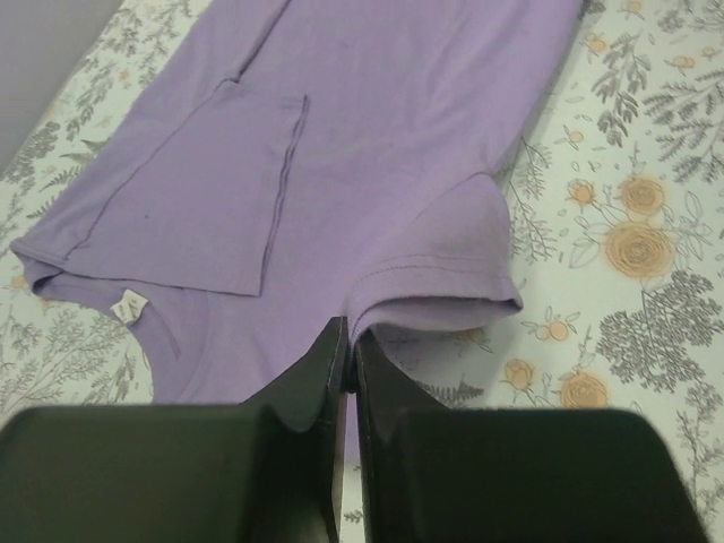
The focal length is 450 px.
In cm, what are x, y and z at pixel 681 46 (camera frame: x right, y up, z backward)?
(25.3, 17.6, -33.8)

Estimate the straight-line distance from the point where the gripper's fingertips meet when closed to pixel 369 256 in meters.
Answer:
0.19

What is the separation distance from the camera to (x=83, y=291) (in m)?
0.39

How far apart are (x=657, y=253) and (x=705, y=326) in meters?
0.05

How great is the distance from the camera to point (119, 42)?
50.4cm

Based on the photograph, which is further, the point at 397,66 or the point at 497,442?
the point at 397,66

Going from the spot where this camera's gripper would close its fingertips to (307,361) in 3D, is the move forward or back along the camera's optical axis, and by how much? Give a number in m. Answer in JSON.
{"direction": "back", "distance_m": 0.046}

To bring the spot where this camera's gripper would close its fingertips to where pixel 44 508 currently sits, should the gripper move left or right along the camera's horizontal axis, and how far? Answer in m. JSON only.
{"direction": "left", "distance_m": 0.019}

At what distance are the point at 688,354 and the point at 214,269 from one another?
0.34 meters

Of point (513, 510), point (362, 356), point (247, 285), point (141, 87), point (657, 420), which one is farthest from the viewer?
point (141, 87)

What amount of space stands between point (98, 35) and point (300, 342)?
477 millimetres

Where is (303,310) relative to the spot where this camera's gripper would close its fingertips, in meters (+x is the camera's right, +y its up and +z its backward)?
(-0.036, -0.008, -0.186)

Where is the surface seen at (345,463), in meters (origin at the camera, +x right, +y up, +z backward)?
(-0.002, -0.042, -0.098)

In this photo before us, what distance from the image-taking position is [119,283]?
0.38m

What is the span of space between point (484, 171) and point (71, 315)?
1.206 feet

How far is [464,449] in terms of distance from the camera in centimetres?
3.1

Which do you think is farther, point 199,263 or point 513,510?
point 199,263

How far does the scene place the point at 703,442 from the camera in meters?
0.25

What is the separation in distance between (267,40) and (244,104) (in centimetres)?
8.2

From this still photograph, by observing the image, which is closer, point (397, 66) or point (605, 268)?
point (605, 268)

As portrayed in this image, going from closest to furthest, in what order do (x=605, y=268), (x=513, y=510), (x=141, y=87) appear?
(x=513, y=510) < (x=605, y=268) < (x=141, y=87)

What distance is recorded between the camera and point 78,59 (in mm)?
537

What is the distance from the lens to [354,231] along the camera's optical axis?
0.35 meters

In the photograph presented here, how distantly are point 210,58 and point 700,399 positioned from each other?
19.53 inches

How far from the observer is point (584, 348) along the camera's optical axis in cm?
28.2

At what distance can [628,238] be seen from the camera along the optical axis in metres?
0.30

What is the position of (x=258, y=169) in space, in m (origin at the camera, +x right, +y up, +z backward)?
(-0.083, 0.093, -0.388)
